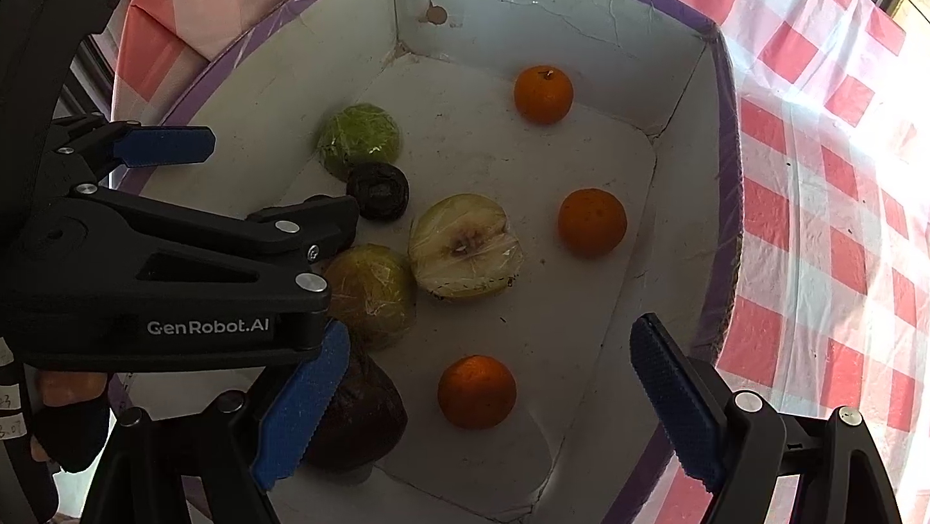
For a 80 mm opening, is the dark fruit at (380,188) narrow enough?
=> Yes.
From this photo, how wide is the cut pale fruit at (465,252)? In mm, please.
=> 57 mm.
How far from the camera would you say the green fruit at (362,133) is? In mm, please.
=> 249 mm.
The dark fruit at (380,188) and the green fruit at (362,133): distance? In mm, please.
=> 42 mm.
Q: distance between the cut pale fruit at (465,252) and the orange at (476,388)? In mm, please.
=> 72 mm.
